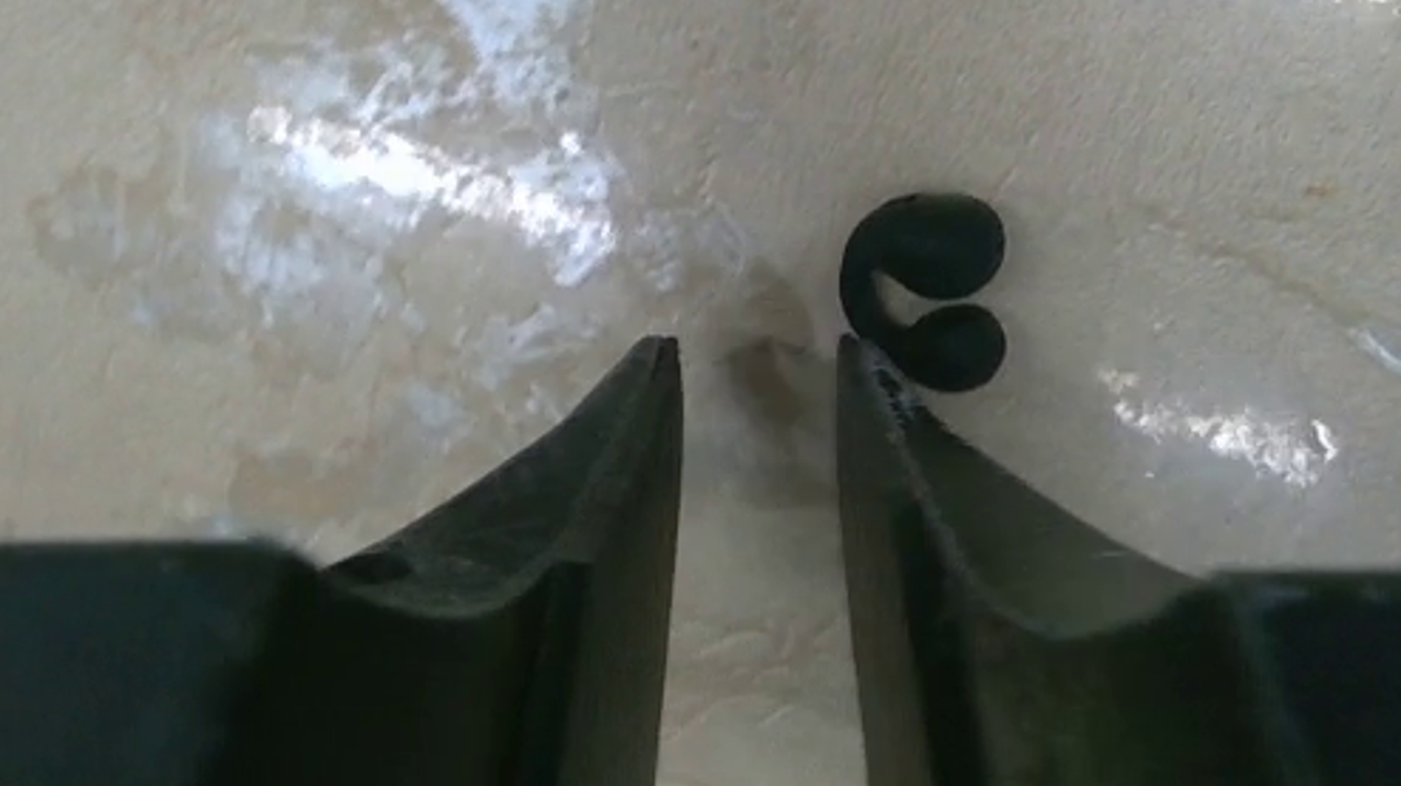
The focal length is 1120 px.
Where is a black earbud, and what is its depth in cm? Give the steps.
Pixel: (937, 245)
Endpoints: (923, 194), (923, 384)
Span in the image = 384 - 194 = 190 px
Real span ≈ 2.6 cm
Depth = focal length · real span / span in the image = 1120 · 2.6 / 190 = 15.3 cm
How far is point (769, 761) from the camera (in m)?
0.175
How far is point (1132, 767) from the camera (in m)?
0.037
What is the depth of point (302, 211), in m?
0.169
